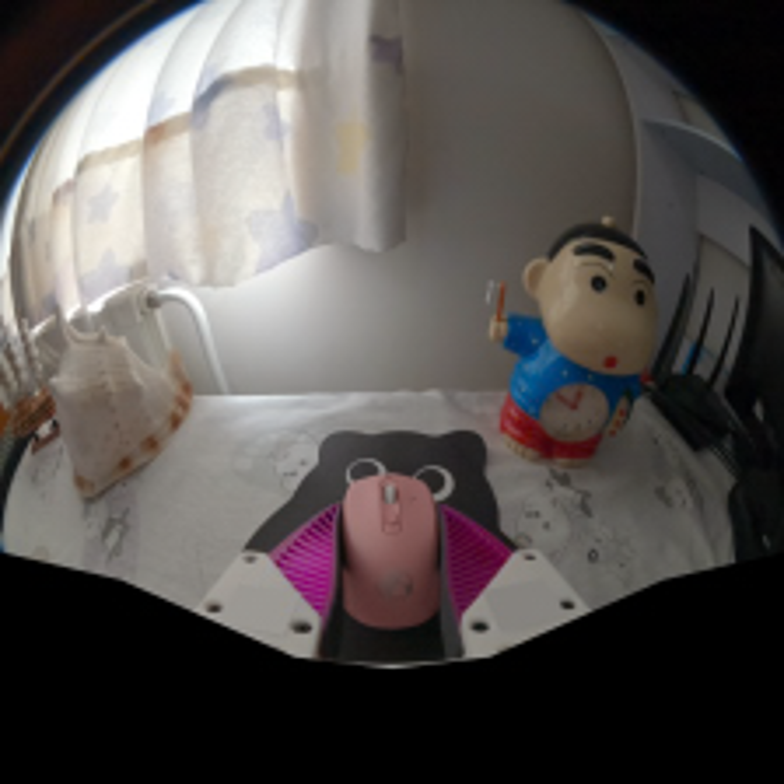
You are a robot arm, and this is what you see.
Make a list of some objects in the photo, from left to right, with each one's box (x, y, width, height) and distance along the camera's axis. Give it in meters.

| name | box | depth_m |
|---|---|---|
| black mouse pad | [245, 430, 259, 123] | 0.263 |
| cartoon boy figurine clock | [490, 217, 168, 249] | 0.215 |

